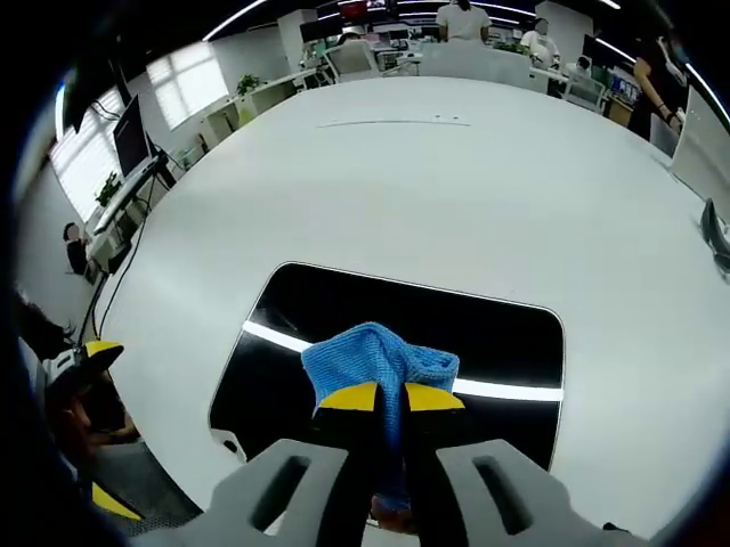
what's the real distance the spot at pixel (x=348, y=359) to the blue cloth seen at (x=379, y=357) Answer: 1.9 cm
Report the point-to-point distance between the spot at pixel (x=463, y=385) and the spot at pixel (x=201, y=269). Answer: 28.8 cm
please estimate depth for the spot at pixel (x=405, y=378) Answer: 10.6 cm
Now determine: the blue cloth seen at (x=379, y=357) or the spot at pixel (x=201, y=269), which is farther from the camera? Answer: the spot at pixel (x=201, y=269)
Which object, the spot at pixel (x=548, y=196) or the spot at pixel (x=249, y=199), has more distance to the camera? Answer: the spot at pixel (x=249, y=199)
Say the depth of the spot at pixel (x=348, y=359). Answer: 12.2 cm
